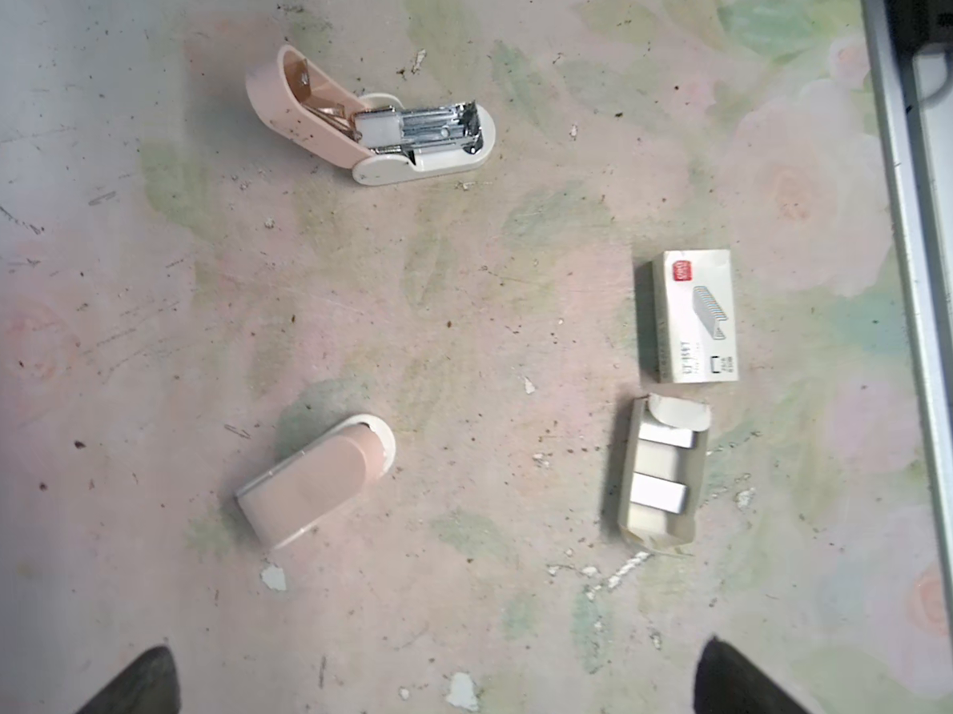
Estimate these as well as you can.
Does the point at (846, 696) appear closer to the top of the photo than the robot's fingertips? No
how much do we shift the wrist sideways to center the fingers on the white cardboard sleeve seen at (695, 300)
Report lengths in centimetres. Right by 11.7cm
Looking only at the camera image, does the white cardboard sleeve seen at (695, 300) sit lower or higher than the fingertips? Higher
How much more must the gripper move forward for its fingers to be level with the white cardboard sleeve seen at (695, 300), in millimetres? 155mm
